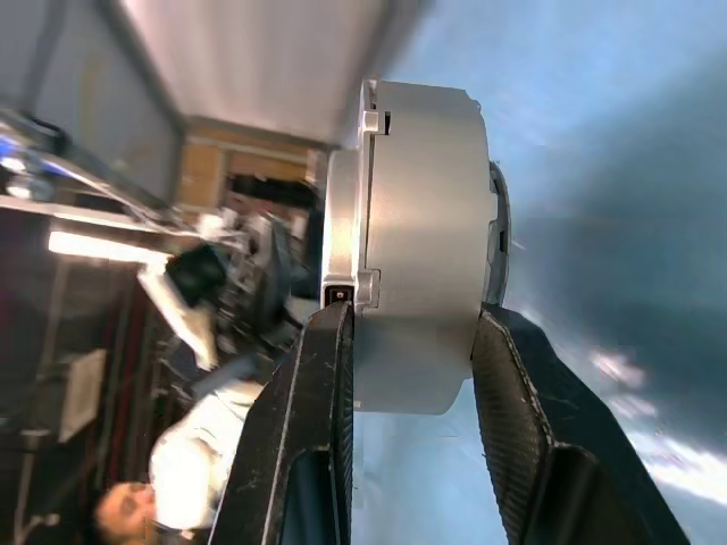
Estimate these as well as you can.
Less than 0.056 metres from the camera: is that where the lid at [340, 228] is?
no
Less than 0.1 metres from the camera: is that where the surface at [578, 133] is?
no
Less than 0.2 metres from the camera: is that where the surface at [457, 316] is?
yes
Less than 0.2 metres from the camera: is that where the surface at [445, 391] is?
yes
Less than 0.04 metres from the camera: is that where the surface at [280, 379] is?
no
Less than 0.11 metres from the camera: is that where the surface at [551, 139] is?
no
which is nearer, the surface at [685, 353] or the surface at [446, 130]
surface at [446, 130]
